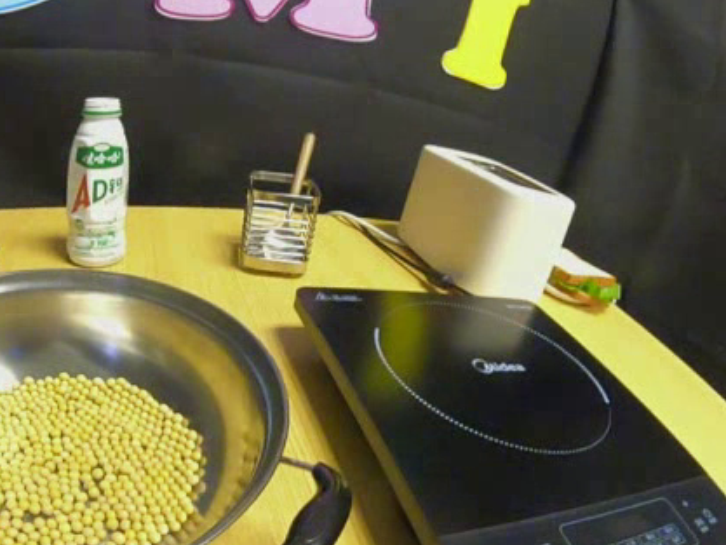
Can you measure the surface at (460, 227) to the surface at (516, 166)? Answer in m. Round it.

0.53 m

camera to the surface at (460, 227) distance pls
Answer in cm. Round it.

67 cm

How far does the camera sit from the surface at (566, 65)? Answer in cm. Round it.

105 cm

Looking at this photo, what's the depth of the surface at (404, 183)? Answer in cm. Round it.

102 cm

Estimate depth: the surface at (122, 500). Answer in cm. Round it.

26 cm

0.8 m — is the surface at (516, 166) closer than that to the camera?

No

